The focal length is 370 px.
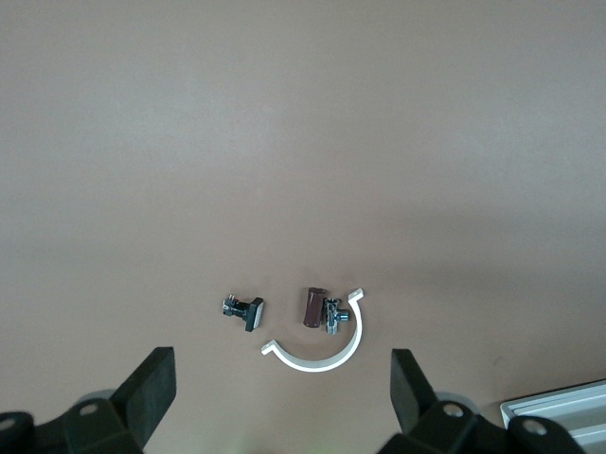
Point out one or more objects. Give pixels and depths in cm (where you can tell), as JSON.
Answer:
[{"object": "white half-ring", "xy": [318, 364]}, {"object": "black clip", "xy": [248, 310], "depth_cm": 60.4}]

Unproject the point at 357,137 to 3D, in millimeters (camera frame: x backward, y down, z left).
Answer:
(-569, -145, -80)

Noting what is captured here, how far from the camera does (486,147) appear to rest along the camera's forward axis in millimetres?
565

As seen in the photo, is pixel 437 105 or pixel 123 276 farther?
pixel 123 276

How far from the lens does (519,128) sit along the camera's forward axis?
558 mm

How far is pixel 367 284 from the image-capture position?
610 mm

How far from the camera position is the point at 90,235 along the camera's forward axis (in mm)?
612

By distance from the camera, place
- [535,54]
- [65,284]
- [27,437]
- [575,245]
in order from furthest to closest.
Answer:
[65,284] → [575,245] → [535,54] → [27,437]

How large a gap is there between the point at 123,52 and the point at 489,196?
611 mm

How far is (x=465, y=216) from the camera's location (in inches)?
23.02

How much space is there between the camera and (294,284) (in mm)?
615

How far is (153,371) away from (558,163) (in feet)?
2.11

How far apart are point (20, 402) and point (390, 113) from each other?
831mm

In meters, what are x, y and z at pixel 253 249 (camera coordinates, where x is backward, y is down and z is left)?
(-0.607, 0.030, 0.087)

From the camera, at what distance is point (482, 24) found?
53.4cm

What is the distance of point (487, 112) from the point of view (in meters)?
0.56

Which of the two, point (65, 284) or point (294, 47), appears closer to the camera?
point (294, 47)

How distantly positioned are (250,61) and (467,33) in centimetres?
32.5
